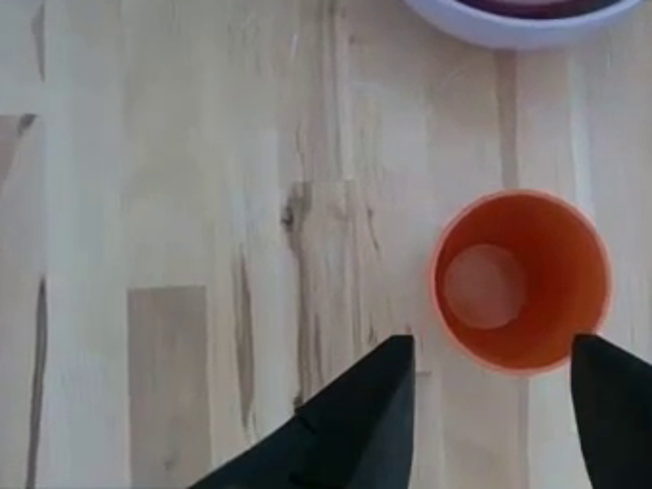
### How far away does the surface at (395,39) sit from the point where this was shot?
377 mm, roughly.

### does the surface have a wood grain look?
yes, it does

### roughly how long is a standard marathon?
about 42 km

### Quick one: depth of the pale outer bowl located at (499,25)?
Looks like 280 mm.

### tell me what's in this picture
an orange cup sits on a light wood surface near two black gripper fingers, with part of a pale bowl holding something dark red at the top edge.

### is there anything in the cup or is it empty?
the cup looks empty.

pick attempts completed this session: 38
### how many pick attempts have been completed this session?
38 pick attempts

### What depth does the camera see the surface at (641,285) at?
The camera is 347 mm from the surface at (641,285).

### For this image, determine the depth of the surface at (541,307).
That's 325 mm.

